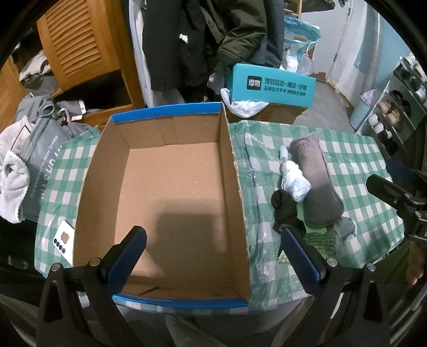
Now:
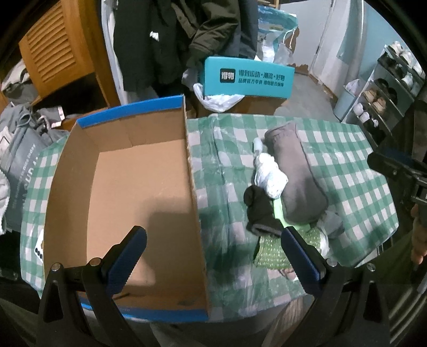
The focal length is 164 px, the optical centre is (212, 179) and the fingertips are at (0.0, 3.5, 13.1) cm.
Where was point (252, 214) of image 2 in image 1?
[278, 215]
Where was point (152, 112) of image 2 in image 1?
[190, 115]
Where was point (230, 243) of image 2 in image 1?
[258, 240]
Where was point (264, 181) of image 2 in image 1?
[290, 186]
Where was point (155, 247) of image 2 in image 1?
[187, 244]
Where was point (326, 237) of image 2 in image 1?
[341, 240]
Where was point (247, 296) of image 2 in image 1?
[270, 290]
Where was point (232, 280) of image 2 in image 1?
[258, 275]
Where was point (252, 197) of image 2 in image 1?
[279, 200]
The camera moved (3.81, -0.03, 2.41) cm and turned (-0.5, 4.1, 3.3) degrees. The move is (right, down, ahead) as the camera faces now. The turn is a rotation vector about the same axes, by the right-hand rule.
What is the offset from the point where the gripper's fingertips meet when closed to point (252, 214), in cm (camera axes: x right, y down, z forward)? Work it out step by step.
Same point in image 1: (278, 215)
Lens distortion: too large to triangulate
Depth by eye ≈ 24.8 cm
Right of the camera ≈ 6.2 cm
Down from the camera ≈ 5.4 cm
From the fingertips = (right, down, depth) - fingertips = (6.2, 5.4, 24.8) - (0.0, 3.5, 13.1) = (6.2, 1.9, 11.7) cm
Would the fingertips close on that exact spot? no
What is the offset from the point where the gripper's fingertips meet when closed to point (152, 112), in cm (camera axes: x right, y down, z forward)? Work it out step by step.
Same point in image 1: (190, 115)
Lens distortion: too large to triangulate
Depth by eye ≈ 26.5 cm
Right of the camera ≈ -10.8 cm
Down from the camera ≈ -12.2 cm
From the fingertips = (right, down, depth) - fingertips = (-10.8, -12.2, 26.5) - (0.0, 3.5, 13.1) = (-10.8, -15.7, 13.4) cm
Would the fingertips close on that exact spot? no
